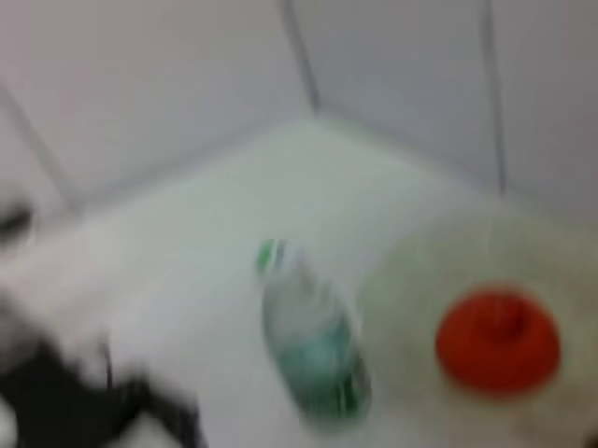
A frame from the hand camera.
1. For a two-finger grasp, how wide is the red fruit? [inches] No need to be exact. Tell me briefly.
Just about 3 inches.
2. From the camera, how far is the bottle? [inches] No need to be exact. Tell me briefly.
The camera is 14 inches from the bottle.
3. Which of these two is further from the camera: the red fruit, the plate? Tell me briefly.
It would be the plate.
